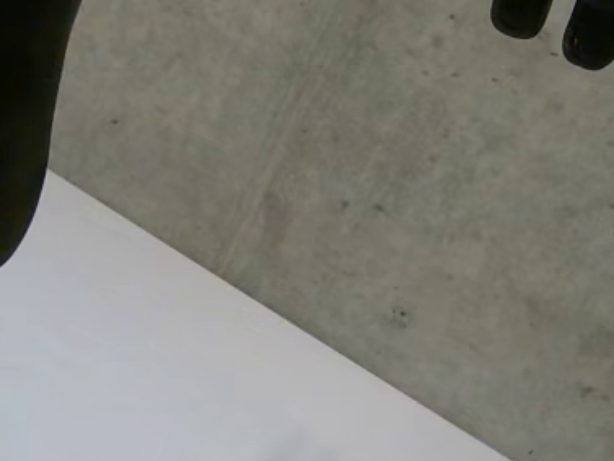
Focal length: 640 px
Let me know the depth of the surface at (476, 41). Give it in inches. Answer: Approximately 25.1 in
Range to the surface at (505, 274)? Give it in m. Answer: Approximately 0.663 m
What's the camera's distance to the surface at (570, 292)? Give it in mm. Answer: Approximately 642 mm
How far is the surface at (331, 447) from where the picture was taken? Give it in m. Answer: Approximately 0.568 m
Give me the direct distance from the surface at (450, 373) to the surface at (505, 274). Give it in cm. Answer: Approximately 12.6 cm
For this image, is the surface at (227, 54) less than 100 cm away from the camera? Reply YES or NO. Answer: YES
